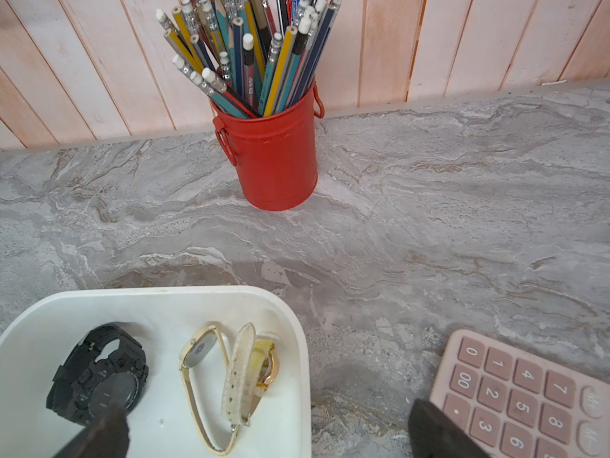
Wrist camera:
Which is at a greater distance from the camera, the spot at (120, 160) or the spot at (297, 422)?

the spot at (120, 160)

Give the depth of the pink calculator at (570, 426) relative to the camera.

about 8.3 in

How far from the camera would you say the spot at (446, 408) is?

about 8.9 in

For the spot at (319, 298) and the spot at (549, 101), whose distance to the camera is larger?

the spot at (549, 101)

